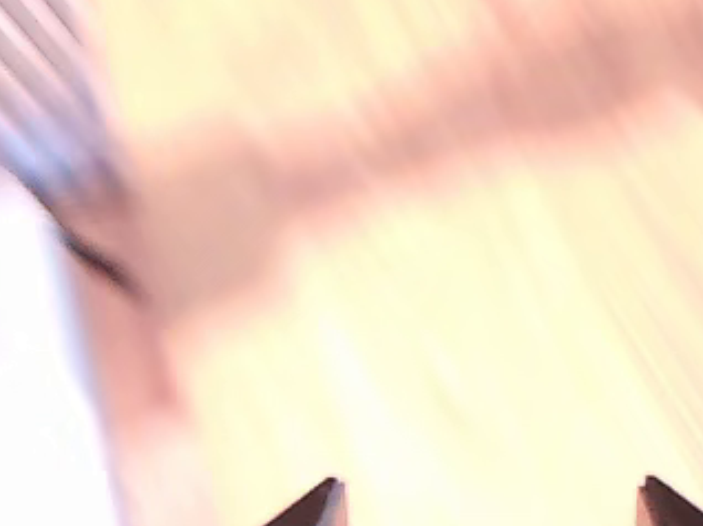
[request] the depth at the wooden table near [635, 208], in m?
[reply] 0.422m
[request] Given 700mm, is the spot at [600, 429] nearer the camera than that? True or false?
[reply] true
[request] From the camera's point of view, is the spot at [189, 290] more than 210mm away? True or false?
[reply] true
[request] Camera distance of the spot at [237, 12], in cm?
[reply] 54.2cm
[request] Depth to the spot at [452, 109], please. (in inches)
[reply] 18.7in
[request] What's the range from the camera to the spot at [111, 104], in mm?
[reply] 531mm
